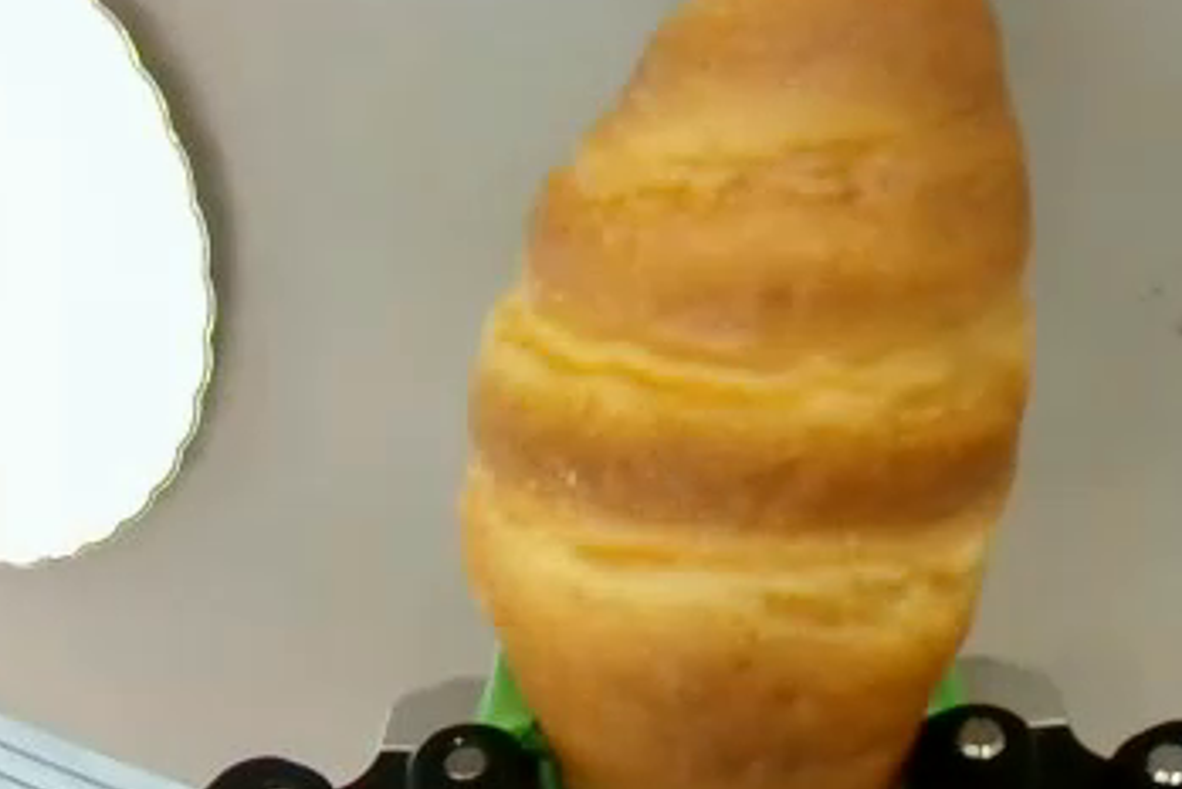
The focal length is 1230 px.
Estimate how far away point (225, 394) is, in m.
0.336
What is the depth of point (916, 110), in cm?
9.5
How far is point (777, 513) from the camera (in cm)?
9.5
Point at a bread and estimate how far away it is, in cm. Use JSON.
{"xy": [760, 357], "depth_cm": 9.5}
